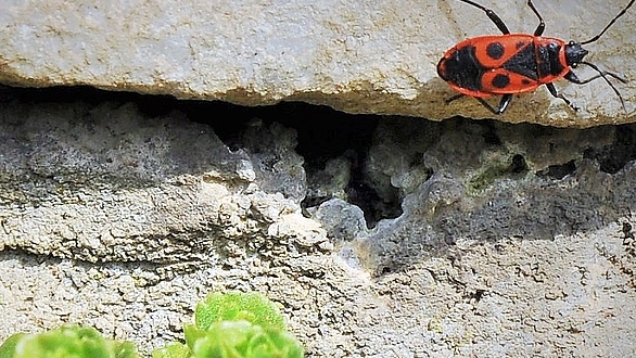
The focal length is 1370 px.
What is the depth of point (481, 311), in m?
0.107
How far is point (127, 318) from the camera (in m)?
0.105
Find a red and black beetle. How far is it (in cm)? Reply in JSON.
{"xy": [516, 60], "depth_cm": 10.3}
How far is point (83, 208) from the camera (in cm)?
10.4
